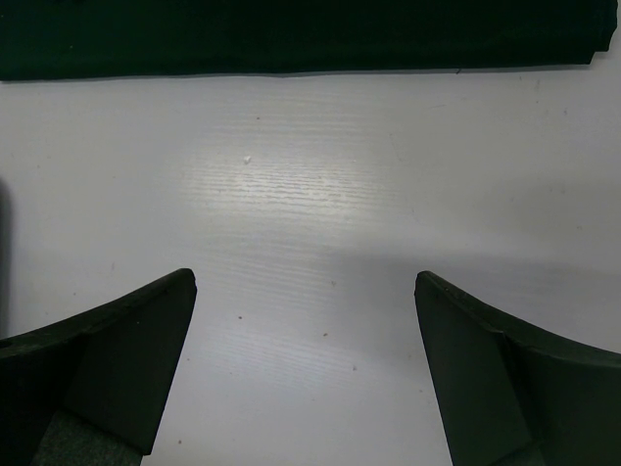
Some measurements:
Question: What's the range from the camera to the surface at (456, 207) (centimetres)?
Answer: 24.3 cm

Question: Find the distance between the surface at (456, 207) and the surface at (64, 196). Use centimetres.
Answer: 31.3 cm

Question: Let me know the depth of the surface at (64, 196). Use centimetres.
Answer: 32.6 cm

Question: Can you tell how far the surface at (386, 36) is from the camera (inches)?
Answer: 9.3 in

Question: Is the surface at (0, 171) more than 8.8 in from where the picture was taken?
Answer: yes

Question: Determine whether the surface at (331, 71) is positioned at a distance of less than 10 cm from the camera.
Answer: no

